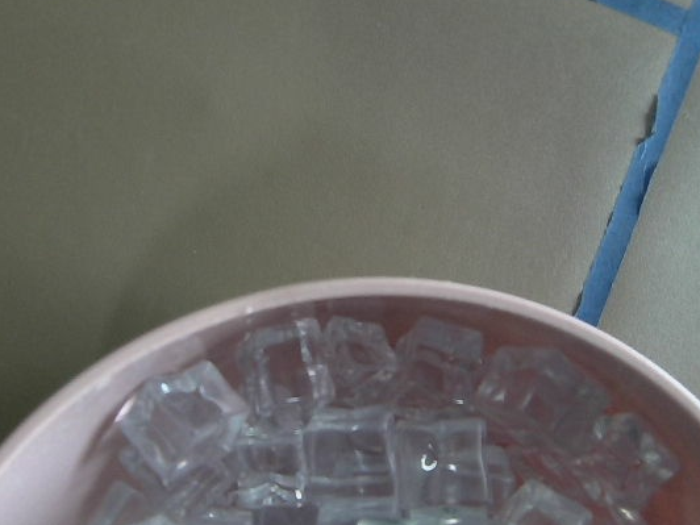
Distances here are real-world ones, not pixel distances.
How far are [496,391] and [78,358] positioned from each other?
0.489 ft

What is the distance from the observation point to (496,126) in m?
0.22

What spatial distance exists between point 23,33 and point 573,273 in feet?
0.71

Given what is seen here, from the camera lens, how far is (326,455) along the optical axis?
0.17m

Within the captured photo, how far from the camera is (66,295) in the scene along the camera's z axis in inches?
8.67

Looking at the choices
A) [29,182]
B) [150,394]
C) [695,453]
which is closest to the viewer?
[695,453]

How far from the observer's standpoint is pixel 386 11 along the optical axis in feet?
0.72

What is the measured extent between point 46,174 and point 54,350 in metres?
0.06

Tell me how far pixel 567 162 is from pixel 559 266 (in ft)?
0.13

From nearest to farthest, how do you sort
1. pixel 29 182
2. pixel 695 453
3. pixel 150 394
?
pixel 695 453
pixel 150 394
pixel 29 182

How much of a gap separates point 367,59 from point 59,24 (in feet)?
0.36

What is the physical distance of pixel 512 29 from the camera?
0.22m

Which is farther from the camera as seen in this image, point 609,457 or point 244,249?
point 244,249

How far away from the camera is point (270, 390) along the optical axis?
0.17 meters

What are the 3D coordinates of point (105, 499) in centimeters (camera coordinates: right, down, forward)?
(-7.2, 7.0, 18.2)

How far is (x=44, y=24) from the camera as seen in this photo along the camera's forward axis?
0.21 m

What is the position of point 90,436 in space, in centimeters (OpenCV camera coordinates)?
(-6.9, 4.6, 16.3)

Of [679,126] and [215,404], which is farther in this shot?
[679,126]

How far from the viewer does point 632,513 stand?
0.18m

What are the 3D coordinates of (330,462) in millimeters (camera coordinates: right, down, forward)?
(-5, 55, 168)

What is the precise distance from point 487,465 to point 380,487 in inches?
1.22

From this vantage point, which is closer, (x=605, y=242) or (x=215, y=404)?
(x=215, y=404)

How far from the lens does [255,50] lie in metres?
0.22
